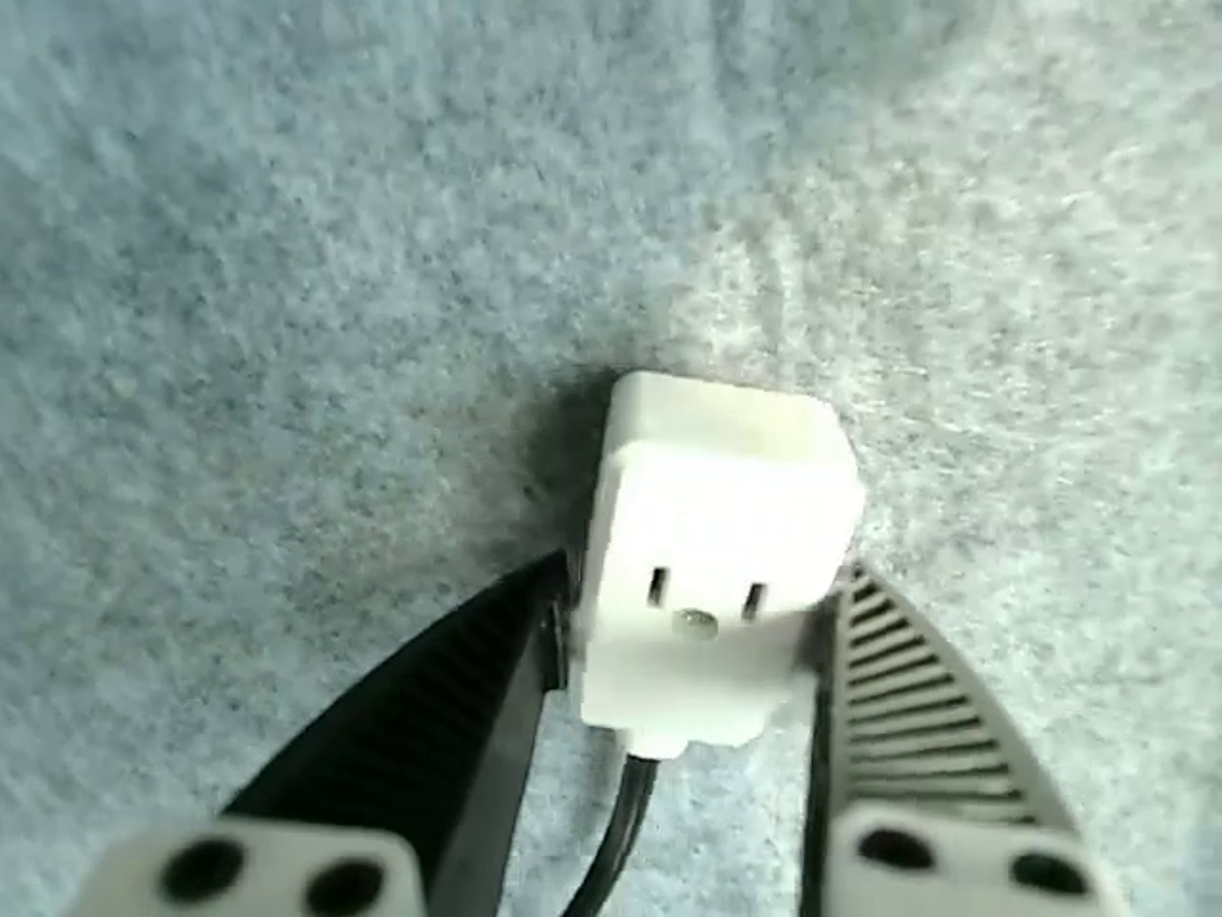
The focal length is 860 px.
Q1. is the white plug at column 732, row 497 over 1 centimeter wide
A1. yes

Q2. real length of the white plug at column 732, row 497?
A2. Around 5.0 centimeters, longest side.

Q3. Tell me the distance between the camera and the white plug at column 732, row 497.
A3. Close to 9.8 centimeters.

